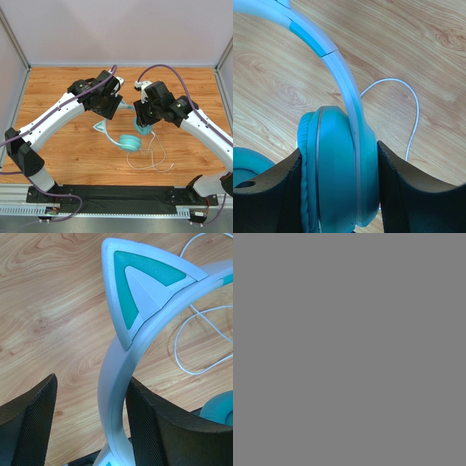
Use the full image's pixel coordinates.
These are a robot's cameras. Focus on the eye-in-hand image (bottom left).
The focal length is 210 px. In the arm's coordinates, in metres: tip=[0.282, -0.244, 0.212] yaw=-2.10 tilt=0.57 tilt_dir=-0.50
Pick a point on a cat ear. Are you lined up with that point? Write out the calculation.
Cat ear: at (135, 286)
Spot straight below the gripper: (94, 325)
Gap right in the picture ~ 0.021 m
Gap up in the picture ~ 0.062 m
Picture right, in the arm's axes = (cos(yaw), sin(yaw)) = (cos(-2.10), sin(-2.10)) = (-0.505, -0.863)
Picture up, in the arm's axes = (-sin(yaw), cos(yaw)) = (0.863, -0.505)
Move = gap right * picture right + gap up * picture up = 0.021 * (-0.505, -0.863) + 0.062 * (0.863, -0.505) = (0.043, -0.049) m
New position = tip + move = (0.282, -0.244) + (0.043, -0.049) = (0.325, -0.293) m
Length of the move = sqrt(0.043**2 + (-0.049)**2) = 0.065 m
Lined up (within 0.02 m)? 0.065 >= 0.02, so no
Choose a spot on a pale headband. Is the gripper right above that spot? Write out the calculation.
Pale headband: at (115, 393)
Spot straight below the gripper: (94, 325)
Gap right in the picture ~ 0.015 m
Gap up in the picture ~ 0.006 m (measured parallel to the ground, though from here the point appears below the landing spot)
Picture right, in the arm's axes = (cos(yaw), sin(yaw)) = (cos(-2.10), sin(-2.10)) = (-0.505, -0.863)
Picture up, in the arm's axes = (-sin(yaw), cos(yaw)) = (0.863, -0.505)
Move = gap right * picture right + gap up * picture up = 0.015 * (-0.505, -0.863) + 0.006 * (0.863, -0.505) = (-0.002, -0.016) m
New position = tip + move = (0.282, -0.244) + (-0.002, -0.016) = (0.280, -0.260) m
Length of the move = sqrt((-0.002)**2 + (-0.016)**2) = 0.016 m
Lined up (within 0.02 m)? 0.016 < 0.02, so yes
